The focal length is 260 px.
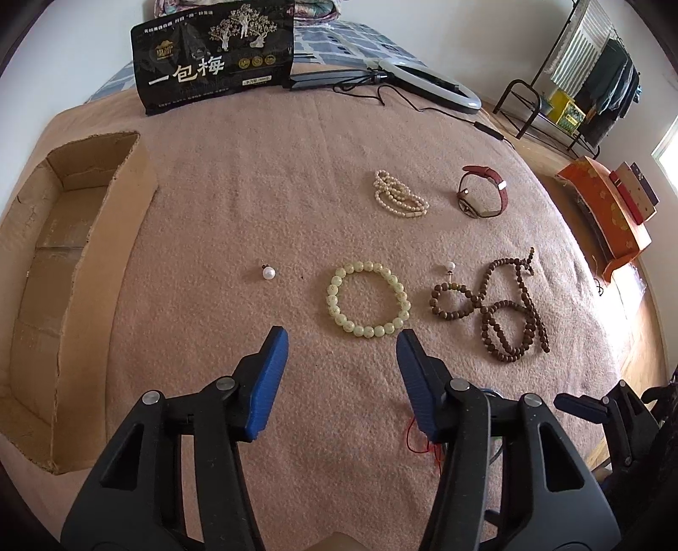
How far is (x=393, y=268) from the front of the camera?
205 mm

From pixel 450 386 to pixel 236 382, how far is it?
70 mm

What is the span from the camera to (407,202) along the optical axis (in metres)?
0.246

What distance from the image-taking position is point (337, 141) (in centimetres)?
27.3

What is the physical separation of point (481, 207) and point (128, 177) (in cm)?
34.3

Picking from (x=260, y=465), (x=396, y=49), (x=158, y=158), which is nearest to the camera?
(x=260, y=465)

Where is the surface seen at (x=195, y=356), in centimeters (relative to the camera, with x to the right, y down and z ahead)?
(-9.3, 5.7, 14.3)

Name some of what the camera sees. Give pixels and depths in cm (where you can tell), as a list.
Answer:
- long brown bead strand (495, 305)
- single loose pearl (268, 272): 17.6 cm
- black snack bag (213, 55)
- pink blanket (339, 190): 23.4 cm
- ring light (428, 83)
- bunched pearl bracelet (398, 195)

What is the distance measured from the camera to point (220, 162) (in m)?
0.226

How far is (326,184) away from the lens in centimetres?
23.5

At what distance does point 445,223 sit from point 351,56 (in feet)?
1.928

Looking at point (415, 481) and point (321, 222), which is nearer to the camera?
point (415, 481)

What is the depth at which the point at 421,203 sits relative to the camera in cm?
24.9

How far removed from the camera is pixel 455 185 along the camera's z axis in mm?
280

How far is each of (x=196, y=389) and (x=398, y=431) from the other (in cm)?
13.4

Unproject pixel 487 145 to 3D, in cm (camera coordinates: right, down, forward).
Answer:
(26.2, -21.6, 37.3)

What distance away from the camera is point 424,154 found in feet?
0.981

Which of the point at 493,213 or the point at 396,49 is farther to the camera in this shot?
the point at 396,49
